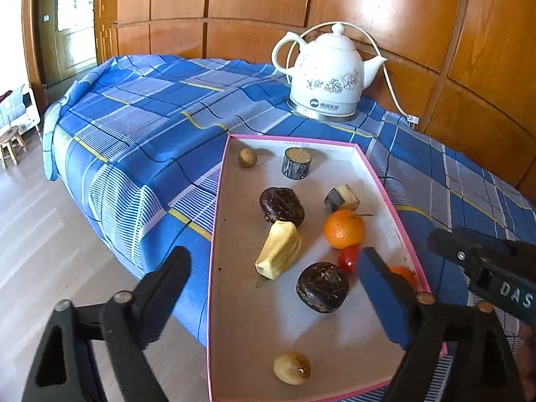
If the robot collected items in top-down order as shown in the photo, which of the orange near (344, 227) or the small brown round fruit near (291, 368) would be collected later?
the small brown round fruit
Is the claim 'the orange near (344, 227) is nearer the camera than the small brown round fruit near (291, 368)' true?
no
